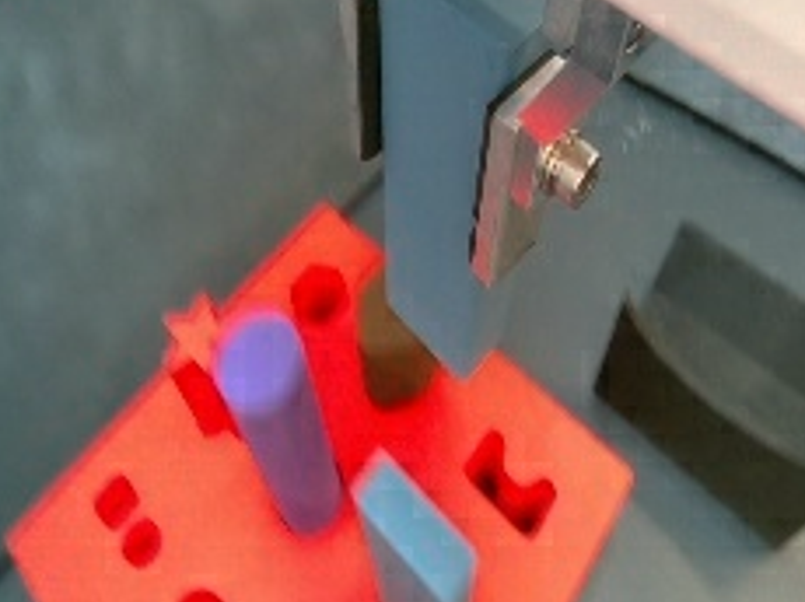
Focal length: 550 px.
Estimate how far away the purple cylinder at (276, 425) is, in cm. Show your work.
True size ≈ 2.8 cm
Opposite edges: (247, 439), (316, 407)
Size in the image = √((316 - 247)² + (439 - 407)²) = 76 px
Distance from the camera = focal length × true size / size in the image = 550 × 2.8 / 76 = 20.3 cm
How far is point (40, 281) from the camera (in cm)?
33.0
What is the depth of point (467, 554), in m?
0.166
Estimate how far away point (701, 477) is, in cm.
32.0
